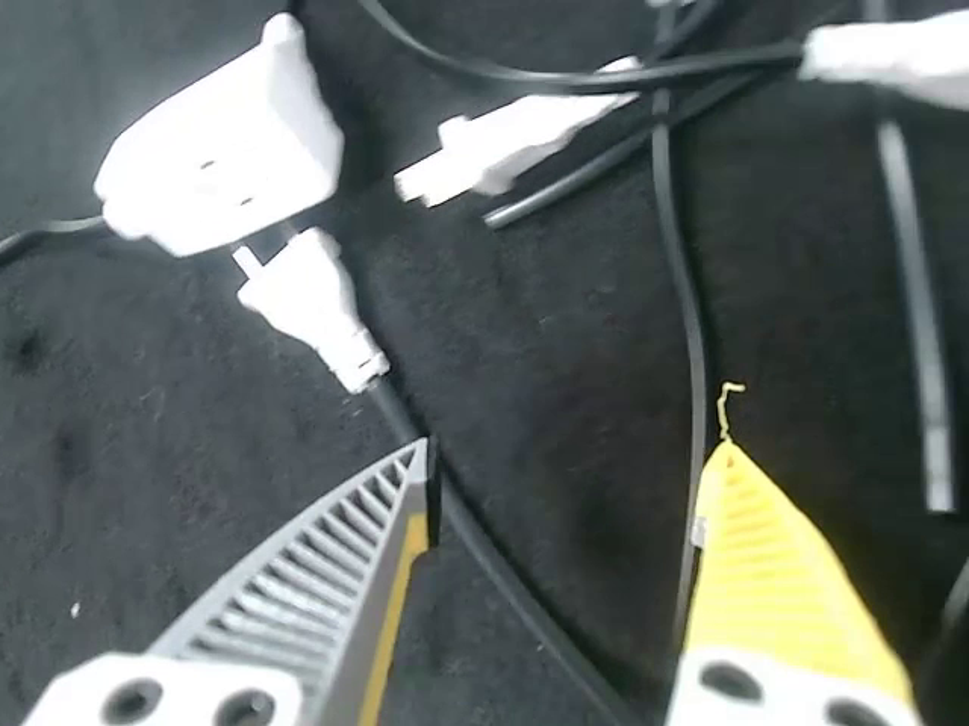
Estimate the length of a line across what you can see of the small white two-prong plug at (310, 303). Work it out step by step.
Actual size ≈ 3.9 cm
Edge pixels: (276, 256), (367, 381)
Size in pixels = √((367 − 276)² + (381 − 256)²) = 155 px
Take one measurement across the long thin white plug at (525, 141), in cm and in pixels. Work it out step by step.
Actual size ≈ 4.9 cm
Edge pixels: (395, 180), (601, 119)
Size in pixels = √((601 − 395)² + (180 − 119)²) = 215 px
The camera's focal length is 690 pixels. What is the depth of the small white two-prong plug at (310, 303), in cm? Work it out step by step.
Distance = focal length × actual size ÷ size in pixels = 690 × 3.9 ÷ 155 = 17.4 cm
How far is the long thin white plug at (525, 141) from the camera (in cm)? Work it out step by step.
Distance = focal length × actual size ÷ size in pixels = 690 × 4.9 ÷ 215 = 15.7 cm
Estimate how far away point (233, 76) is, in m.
0.154
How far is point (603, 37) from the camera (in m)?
0.161
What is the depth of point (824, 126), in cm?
14.1
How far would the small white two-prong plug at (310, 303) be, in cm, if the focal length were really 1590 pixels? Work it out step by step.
Distance = focal length × actual size ÷ size in pixels = 1590 × 3.9 ÷ 155 = 40.0 cm
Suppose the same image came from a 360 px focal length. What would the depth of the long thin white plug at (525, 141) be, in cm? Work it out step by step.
Distance = focal length × actual size ÷ size in pixels = 360 × 4.9 ÷ 215 = 8.2 cm
